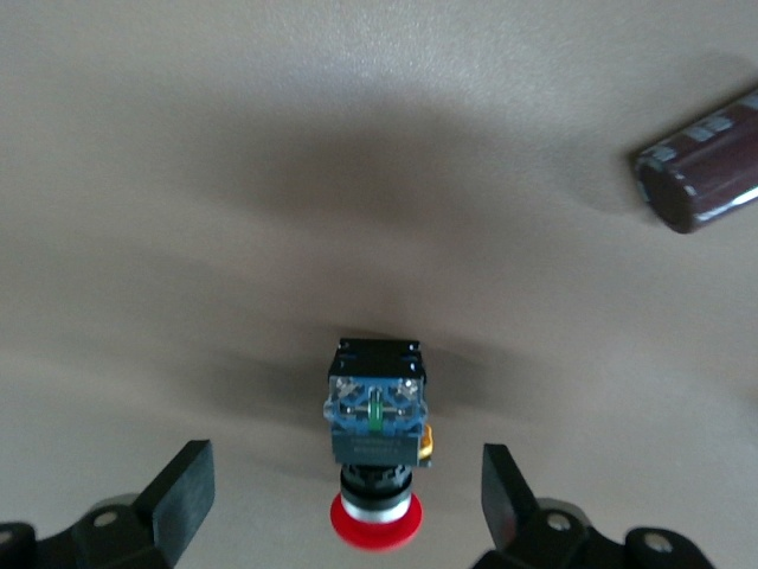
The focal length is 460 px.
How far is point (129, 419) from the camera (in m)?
0.20
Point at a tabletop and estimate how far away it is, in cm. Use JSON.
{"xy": [238, 178], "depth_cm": 16.1}
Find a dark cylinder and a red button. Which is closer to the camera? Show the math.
Dark cylinder: pixel (699, 172), depth ~ 13.1 cm
Red button: pixel (377, 455), depth ~ 17.0 cm
Comparison: 13.1 < 17.0
Closer: dark cylinder
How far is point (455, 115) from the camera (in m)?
0.15
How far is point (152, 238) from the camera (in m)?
0.17
